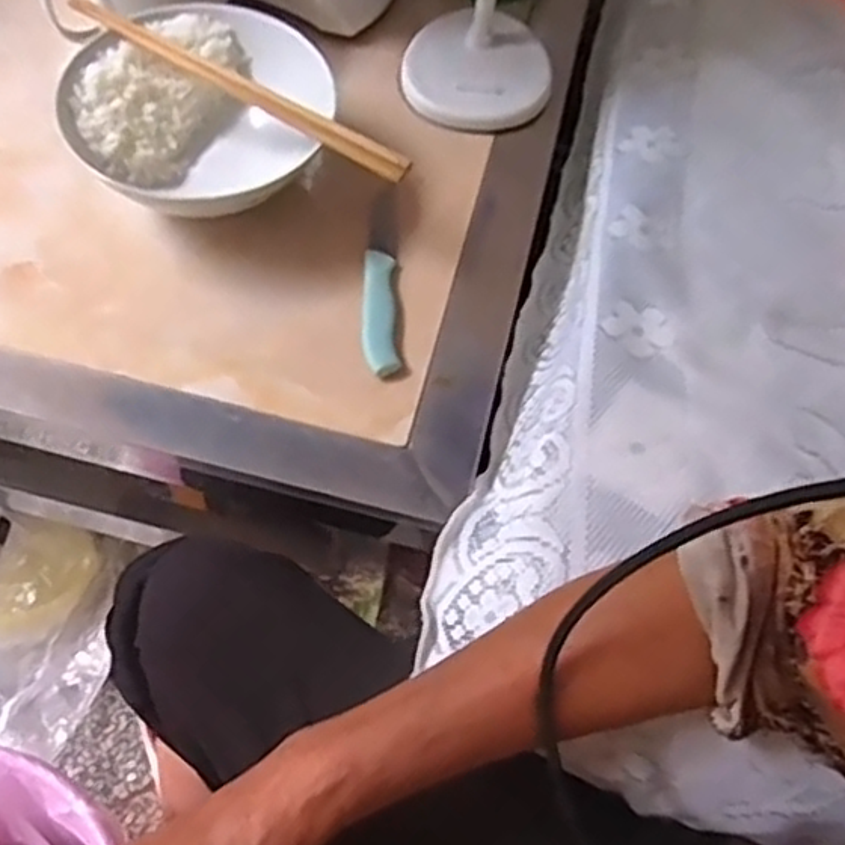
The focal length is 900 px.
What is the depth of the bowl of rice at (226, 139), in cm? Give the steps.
Opposite edges: (54, 111), (335, 111)
Physical size ~ 16.8 cm
Size in the image = 335 - 54 = 281 px
Depth = focal length * physical size / size in the image = 900 * 16.8 / 281 = 53.8 cm
